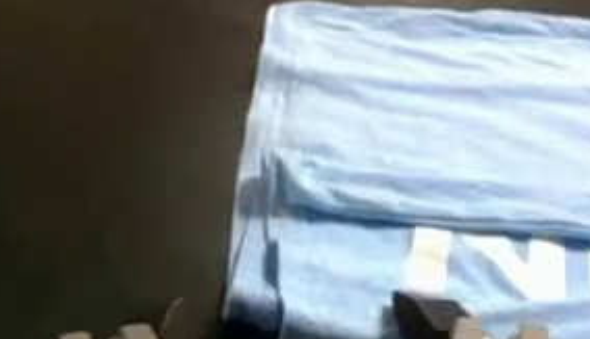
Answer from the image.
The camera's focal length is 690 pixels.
Compute the depth of the spot at pixel <364, 290> in camera coordinates. Use mm. Reply in plain English.
Close to 243 mm.
In terms of distance from the camera, does the spot at pixel <333, 5> exceed the spot at pixel <304, 169>?
yes
How far into the scene is the spot at pixel <115, 325>, counting from the camera? Use mm. Reply in plain English.
Close to 230 mm.
From the camera, how far is the spot at pixel <512, 256>? Use mm. Reply in plain English.
266 mm.
How much distance separates the camera from the spot at pixel <404, 267>? Use mm. Reply in plain English.
Roughly 255 mm from the viewpoint.
Between the spot at pixel <115, 325> and the spot at pixel <512, 256>, what's the distance? Use mm. Reply in plain English.
It's about 149 mm.
Estimate how far from the lens the spot at pixel <389, 252> is. Use mm. Reply in plain English.
I'd say 262 mm.
I'm wondering how far the spot at pixel <304, 169> is from the spot at pixel <333, 5>. Use mm. Reply in plain English.
approx 196 mm
